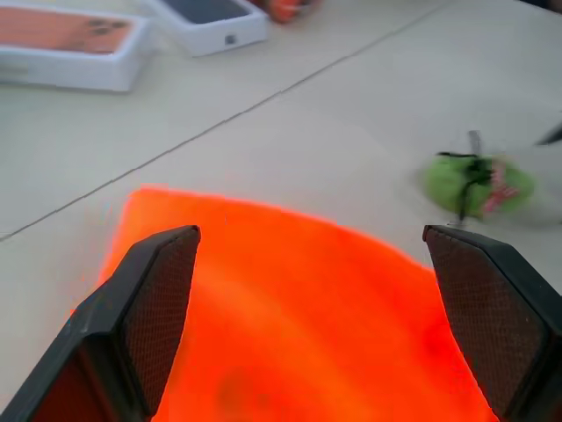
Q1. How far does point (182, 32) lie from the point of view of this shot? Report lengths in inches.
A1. 12.7 inches

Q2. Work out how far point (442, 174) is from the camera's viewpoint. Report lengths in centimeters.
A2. 23.7 centimeters

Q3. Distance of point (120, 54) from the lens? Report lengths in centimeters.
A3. 27.8 centimeters

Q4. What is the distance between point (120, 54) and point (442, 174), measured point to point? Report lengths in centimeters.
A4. 26.4 centimeters

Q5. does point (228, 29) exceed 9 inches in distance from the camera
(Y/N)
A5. Y

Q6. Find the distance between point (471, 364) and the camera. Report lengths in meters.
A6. 0.079 meters

